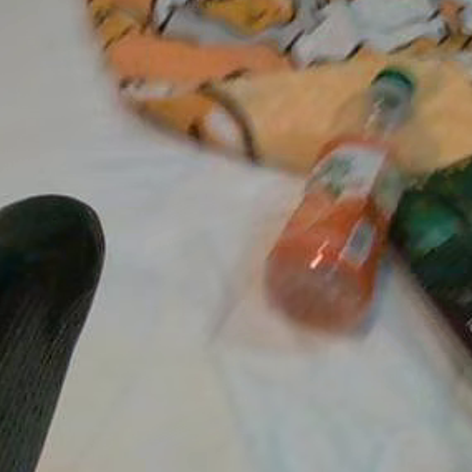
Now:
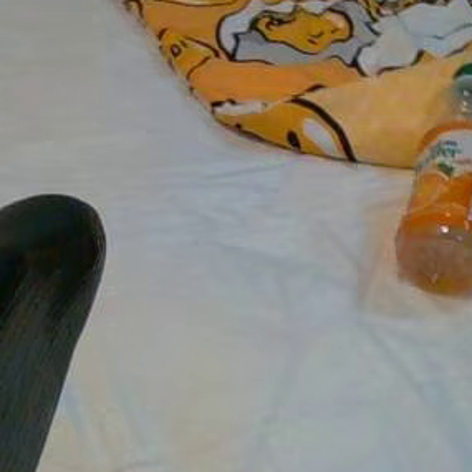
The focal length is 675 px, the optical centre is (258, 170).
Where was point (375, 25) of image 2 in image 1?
[320, 11]
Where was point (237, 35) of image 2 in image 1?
[173, 7]
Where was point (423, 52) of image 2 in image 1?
[361, 46]
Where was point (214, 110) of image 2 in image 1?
[120, 90]
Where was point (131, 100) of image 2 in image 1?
[42, 68]
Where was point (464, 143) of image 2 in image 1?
[360, 161]
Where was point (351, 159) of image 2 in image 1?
[253, 161]
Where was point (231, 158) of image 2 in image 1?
[127, 145]
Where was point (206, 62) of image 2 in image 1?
[127, 34]
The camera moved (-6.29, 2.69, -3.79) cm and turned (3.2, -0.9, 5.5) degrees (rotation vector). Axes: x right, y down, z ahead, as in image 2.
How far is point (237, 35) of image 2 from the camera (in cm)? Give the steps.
Match in image 1: (173, 7)
Lens distortion: small
With the camera's turn undone = (173, 7) rotated by (-3.2, 0.9, -5.5) degrees = (171, 55)
Parallax in x = 171 - 237 = -66 px
Pixels from centre = 171 - 258 = -87 px
Depth = (focal length * move right - pixels from centre * move ahead) / parallax = (675 * (-6.29) - (-87) * (-3.79)) / (-66) = (-4245.75 - 329.73) / (-66) = -4575.48 / (-66) = 69.3 cm
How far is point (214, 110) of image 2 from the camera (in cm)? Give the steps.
Match in image 1: (120, 90)
Lens distortion: small
With the camera's turn undone = (120, 90) rotated by (-3.2, 0.9, -5.5) degrees = (126, 141)
Parallax in x = 126 - 214 = -88 px
Pixels from centre = 126 - 258 = -132 px
Depth = (focal length * move right - pixels from centre * move ahead) / parallax = (675 * (-6.29) - (-132) * (-3.79)) / (-88) = (-4245.75 - 500.28) / (-88) = -4746.03 / (-88) = 53.9 cm
